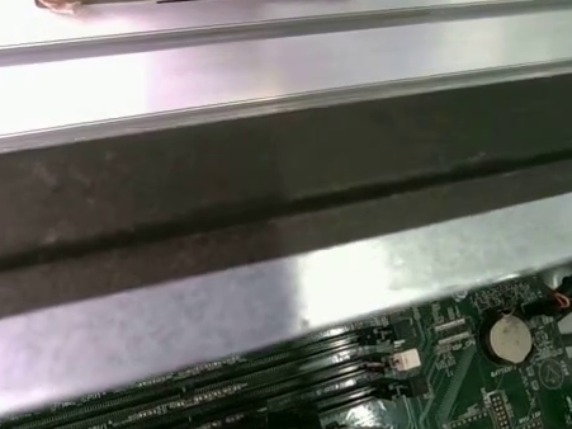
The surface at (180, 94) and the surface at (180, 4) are 4.6 centimeters apart.
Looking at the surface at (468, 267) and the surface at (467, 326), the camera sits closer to the surface at (468, 267).
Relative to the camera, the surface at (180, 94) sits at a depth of 22.3 centimeters.
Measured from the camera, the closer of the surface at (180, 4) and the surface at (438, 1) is the surface at (180, 4).
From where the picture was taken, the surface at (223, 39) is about 23.6 centimeters away.
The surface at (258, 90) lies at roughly 23.3 centimeters from the camera.
